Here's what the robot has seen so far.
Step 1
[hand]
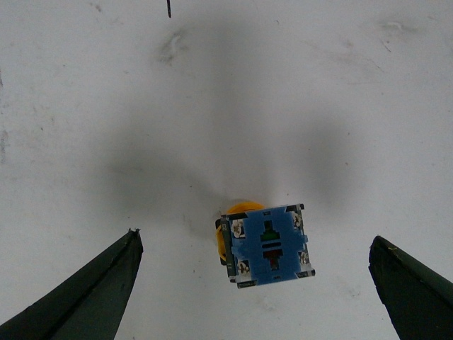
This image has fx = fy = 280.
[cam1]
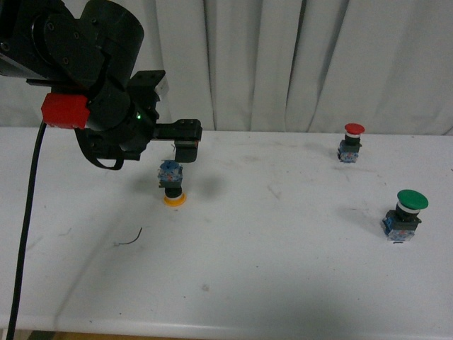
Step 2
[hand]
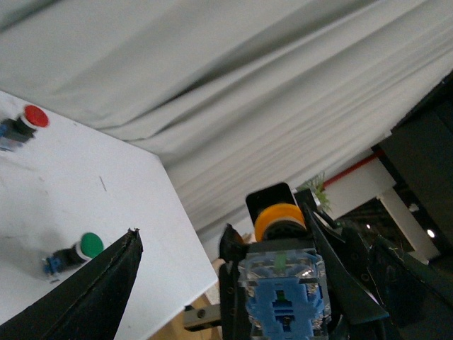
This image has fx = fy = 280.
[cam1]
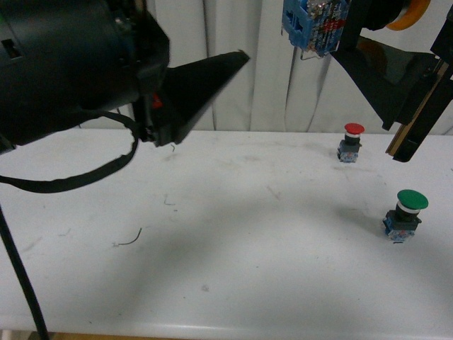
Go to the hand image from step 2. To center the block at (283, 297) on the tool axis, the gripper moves 1 cm to the right and 3 cm down.
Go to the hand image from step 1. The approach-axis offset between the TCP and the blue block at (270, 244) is 1 cm.
